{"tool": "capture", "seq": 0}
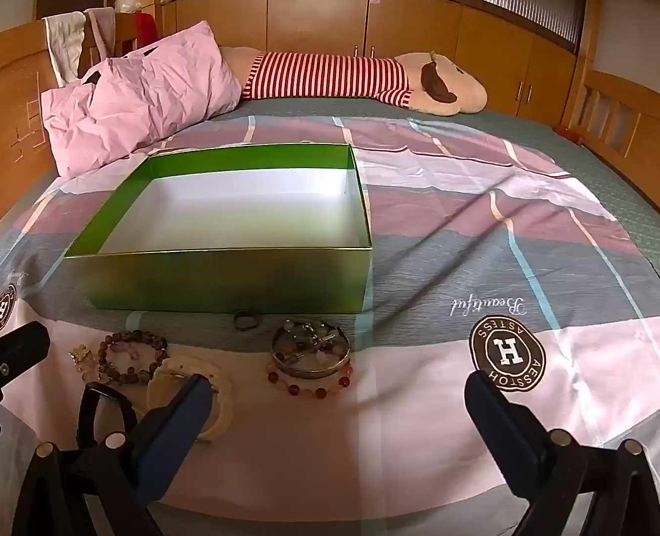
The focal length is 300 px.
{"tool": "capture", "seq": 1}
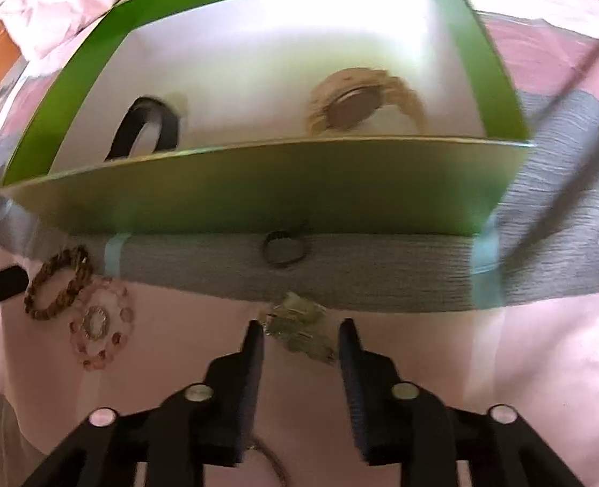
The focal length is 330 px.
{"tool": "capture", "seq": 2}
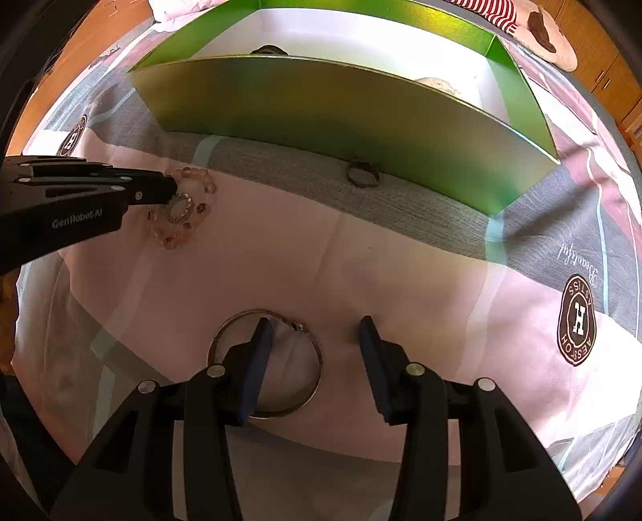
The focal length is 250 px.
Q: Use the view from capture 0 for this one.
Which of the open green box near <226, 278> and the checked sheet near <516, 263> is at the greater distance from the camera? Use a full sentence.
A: Between the open green box near <226, 278> and the checked sheet near <516, 263>, the object deeper in the scene is the checked sheet.
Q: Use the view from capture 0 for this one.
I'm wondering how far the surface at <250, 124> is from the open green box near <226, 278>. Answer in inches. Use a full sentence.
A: Between the open green box near <226, 278> and the surface at <250, 124>, the distance is 22.2 in.
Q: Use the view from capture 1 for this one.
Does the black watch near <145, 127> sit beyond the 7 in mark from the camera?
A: yes
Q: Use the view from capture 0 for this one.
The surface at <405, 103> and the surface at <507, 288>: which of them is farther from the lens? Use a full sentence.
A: When the surface at <405, 103> and the surface at <507, 288> are compared by camera distance, the farther is the surface at <405, 103>.
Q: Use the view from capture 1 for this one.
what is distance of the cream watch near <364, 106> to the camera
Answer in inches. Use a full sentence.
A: Along the camera's viewing axis, the cream watch near <364, 106> is 6.4 in out.
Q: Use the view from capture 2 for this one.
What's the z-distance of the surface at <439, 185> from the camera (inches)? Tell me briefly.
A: The surface at <439, 185> is at a depth of 5.4 in.
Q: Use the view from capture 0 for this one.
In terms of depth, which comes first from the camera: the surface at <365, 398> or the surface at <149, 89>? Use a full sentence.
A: Between the surface at <365, 398> and the surface at <149, 89>, the one more in the foreground is the surface at <365, 398>.
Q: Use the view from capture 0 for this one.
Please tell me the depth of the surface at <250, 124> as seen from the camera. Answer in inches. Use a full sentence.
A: The z-distance from the camera to the surface at <250, 124> is 25.5 in.
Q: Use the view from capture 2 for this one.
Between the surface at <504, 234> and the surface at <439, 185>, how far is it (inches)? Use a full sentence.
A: The estimated distance from the surface at <504, 234> to the surface at <439, 185> is 2.4 in.
